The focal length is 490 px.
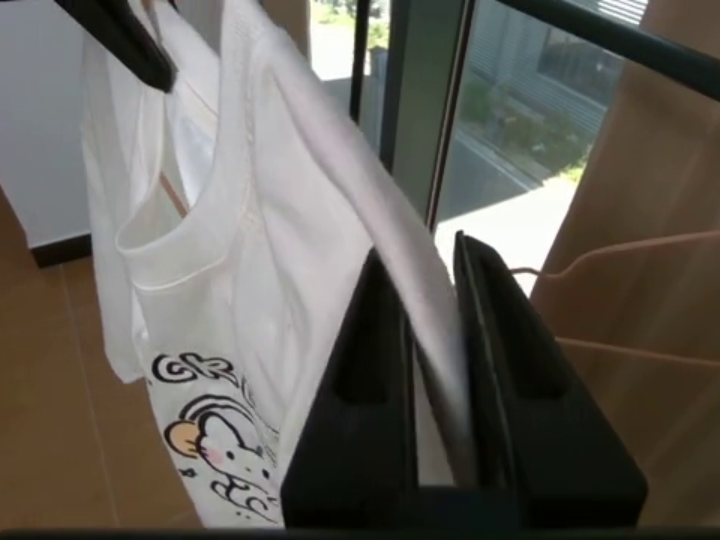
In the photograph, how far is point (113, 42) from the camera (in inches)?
9.15

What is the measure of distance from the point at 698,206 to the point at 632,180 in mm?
91

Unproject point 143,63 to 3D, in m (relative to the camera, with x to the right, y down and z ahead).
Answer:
(-0.104, -0.099, 0.239)

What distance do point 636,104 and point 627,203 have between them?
0.416ft

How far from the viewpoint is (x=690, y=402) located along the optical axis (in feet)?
2.12

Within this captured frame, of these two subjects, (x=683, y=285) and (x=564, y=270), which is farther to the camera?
(x=564, y=270)

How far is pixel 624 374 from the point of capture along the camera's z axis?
0.69m

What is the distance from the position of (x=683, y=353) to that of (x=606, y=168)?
0.27m

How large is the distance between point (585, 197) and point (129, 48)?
1.934 ft

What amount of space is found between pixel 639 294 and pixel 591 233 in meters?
0.10

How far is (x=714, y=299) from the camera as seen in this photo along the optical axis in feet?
1.74

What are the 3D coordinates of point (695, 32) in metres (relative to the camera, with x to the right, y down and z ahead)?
(0.338, -0.240, 0.456)

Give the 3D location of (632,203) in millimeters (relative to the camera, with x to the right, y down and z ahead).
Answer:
(349, -85, 590)

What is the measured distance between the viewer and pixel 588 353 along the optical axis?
30.91 inches

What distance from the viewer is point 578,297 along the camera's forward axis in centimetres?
72.9

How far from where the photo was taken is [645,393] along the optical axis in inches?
26.83

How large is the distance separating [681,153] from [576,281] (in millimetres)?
254

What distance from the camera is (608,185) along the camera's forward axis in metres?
0.61

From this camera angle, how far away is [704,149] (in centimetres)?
48.1
